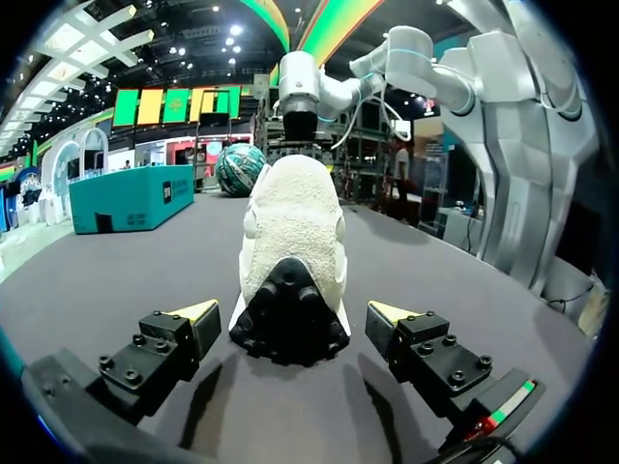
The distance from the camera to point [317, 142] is 39.1 cm.
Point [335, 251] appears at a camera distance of 10.8 cm.
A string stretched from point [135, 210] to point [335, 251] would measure 44.6 cm.
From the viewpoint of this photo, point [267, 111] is 206.5 cm away.
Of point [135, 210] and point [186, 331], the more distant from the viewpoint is point [135, 210].
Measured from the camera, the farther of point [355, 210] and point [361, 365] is point [355, 210].
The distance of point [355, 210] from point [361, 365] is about 56.4 cm.
